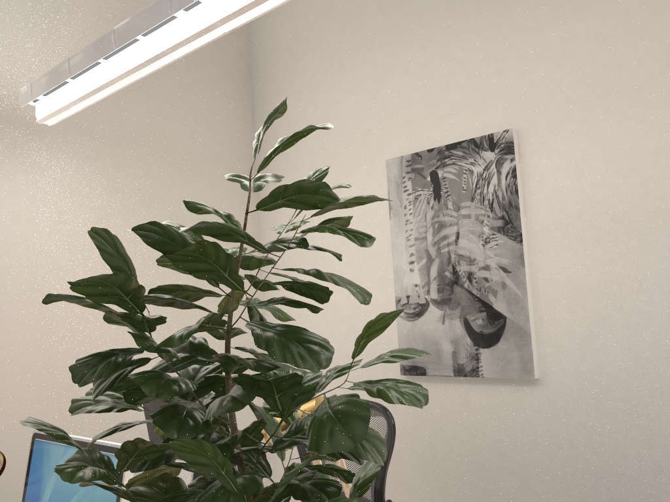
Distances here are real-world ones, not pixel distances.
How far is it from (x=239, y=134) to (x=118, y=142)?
0.92m

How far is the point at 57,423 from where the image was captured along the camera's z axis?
275 centimetres

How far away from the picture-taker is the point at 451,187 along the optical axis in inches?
117

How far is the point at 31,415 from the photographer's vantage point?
2666mm

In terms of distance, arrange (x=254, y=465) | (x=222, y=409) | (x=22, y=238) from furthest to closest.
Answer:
(x=22, y=238) → (x=254, y=465) → (x=222, y=409)

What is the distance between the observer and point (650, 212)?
243 centimetres

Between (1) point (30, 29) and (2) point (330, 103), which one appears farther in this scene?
(2) point (330, 103)

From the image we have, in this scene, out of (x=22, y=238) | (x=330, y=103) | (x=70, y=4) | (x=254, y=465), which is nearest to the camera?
(x=254, y=465)

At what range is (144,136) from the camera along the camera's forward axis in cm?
329

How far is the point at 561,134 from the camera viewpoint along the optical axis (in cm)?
267

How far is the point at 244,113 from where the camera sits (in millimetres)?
3917

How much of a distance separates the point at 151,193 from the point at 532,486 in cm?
250

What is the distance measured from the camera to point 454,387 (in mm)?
2968

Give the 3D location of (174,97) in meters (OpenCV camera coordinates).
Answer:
(-0.96, -0.97, 3.48)

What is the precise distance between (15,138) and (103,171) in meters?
0.45

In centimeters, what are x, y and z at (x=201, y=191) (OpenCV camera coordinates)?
(-82, -42, 356)

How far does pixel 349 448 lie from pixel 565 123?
2.45m

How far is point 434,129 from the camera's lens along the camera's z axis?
3087mm

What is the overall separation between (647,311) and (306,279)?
6.28ft

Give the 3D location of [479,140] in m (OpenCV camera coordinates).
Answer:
(0.71, -0.59, 2.87)

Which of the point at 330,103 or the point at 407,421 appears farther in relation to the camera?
the point at 330,103

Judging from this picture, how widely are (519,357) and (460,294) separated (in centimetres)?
42

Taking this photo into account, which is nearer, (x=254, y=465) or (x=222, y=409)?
(x=222, y=409)
